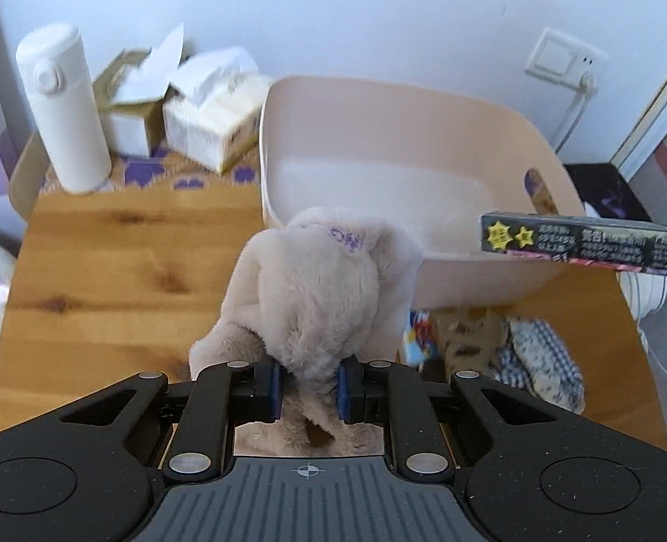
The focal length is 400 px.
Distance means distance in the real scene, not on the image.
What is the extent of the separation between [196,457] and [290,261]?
0.224ft

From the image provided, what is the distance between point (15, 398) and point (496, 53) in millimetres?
733

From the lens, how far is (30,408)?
0.787 feet

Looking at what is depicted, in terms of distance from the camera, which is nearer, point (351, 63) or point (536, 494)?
point (536, 494)

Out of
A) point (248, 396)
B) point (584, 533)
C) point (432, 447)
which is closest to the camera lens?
point (584, 533)

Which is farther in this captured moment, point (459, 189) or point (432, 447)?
point (459, 189)

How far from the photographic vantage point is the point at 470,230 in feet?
1.459

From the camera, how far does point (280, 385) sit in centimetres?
10.9

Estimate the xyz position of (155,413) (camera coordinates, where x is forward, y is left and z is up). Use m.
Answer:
(0.081, 0.040, -0.033)

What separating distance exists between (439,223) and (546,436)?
393mm

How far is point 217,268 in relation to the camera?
0.377 meters

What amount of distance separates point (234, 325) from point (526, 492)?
0.098 meters

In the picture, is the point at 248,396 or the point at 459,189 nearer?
the point at 248,396

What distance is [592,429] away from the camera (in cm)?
6.4

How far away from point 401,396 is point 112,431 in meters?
0.062

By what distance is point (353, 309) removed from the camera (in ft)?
0.395

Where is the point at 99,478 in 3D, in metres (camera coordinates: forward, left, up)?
(0.051, 0.038, -0.035)

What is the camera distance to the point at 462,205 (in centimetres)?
46.4

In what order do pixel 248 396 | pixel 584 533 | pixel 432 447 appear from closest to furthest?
1. pixel 584 533
2. pixel 432 447
3. pixel 248 396

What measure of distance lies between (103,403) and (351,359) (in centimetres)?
7.1

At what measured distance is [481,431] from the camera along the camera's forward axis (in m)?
0.073

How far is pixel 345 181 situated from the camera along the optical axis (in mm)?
441

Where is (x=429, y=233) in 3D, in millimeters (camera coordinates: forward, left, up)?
(430, -106, 41)
